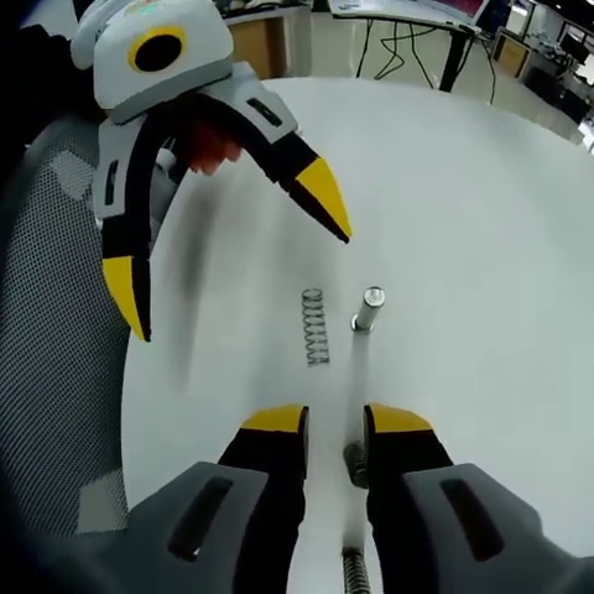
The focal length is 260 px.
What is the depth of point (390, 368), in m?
0.175
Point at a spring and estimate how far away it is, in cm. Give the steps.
Pixel: (314, 331)
Opposite edges: (310, 288), (318, 365)
Apparent size = sqrt((318 - 310)^2 + (365 - 288)^2) = 77 px
True size ≈ 5.7 cm
Depth = focal length * true size / apparent size = 260 * 5.7 / 77 = 19.2 cm
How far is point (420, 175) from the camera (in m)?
0.247
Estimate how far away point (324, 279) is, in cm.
20.1
